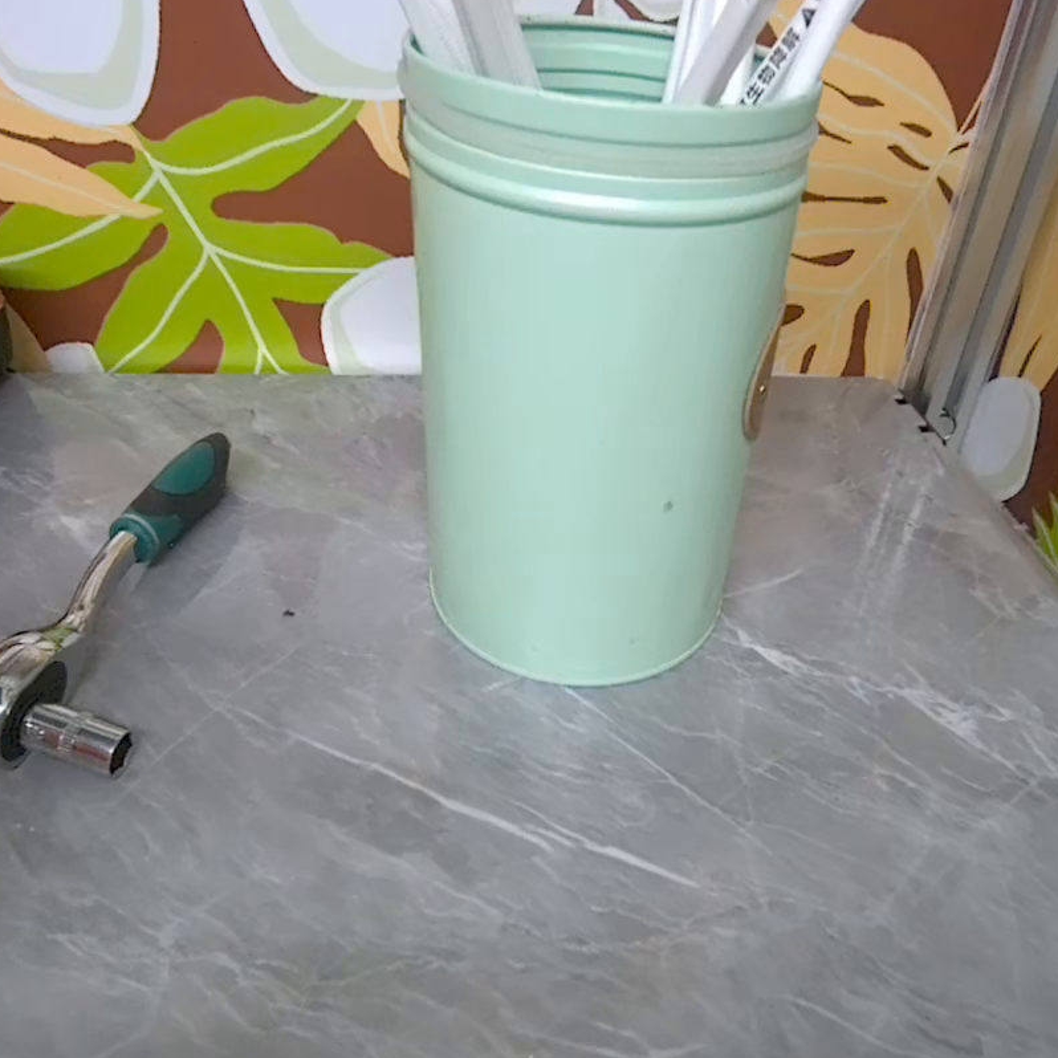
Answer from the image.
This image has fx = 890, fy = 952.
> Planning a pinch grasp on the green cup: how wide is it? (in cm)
Roughly 9.3 cm.
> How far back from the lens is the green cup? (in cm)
Roughly 20.0 cm.
